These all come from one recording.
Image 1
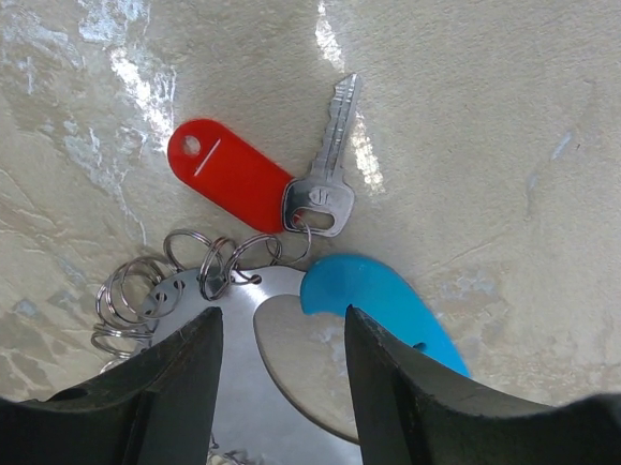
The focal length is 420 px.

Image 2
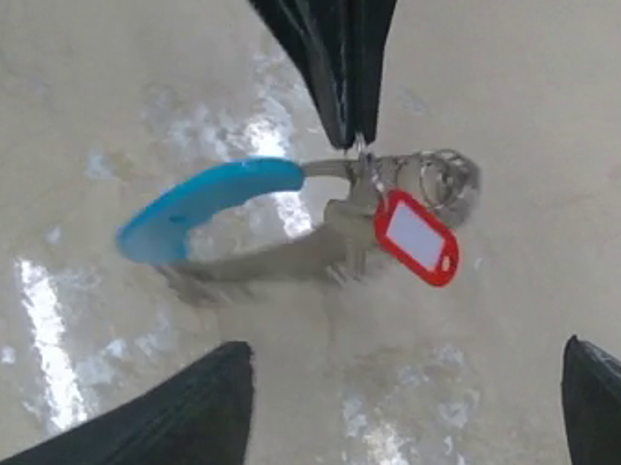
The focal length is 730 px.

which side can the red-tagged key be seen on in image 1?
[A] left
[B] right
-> A
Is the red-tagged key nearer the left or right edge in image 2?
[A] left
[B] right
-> B
